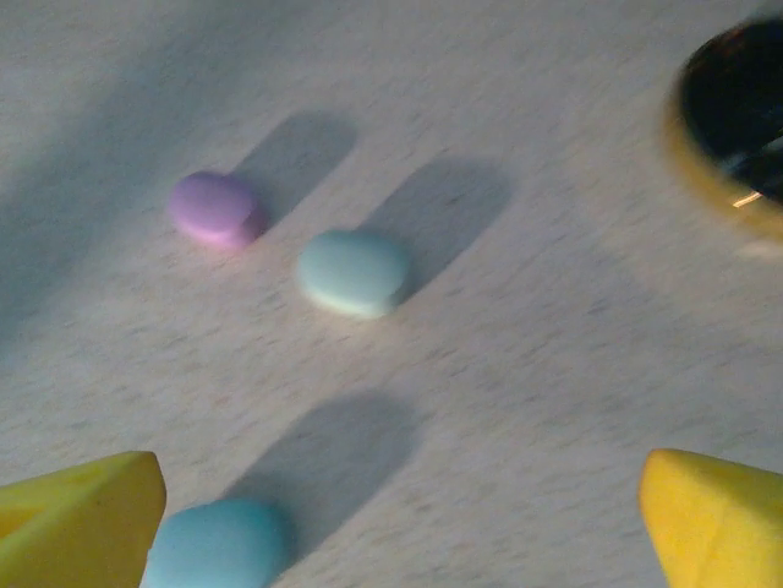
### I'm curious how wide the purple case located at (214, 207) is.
Around 5.8 centimeters, I'd say.

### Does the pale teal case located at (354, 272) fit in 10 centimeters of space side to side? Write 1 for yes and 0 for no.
1

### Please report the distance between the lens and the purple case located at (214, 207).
Somewhere near 27.9 centimeters.

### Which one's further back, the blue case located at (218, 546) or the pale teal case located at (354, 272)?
I'd go with the pale teal case.

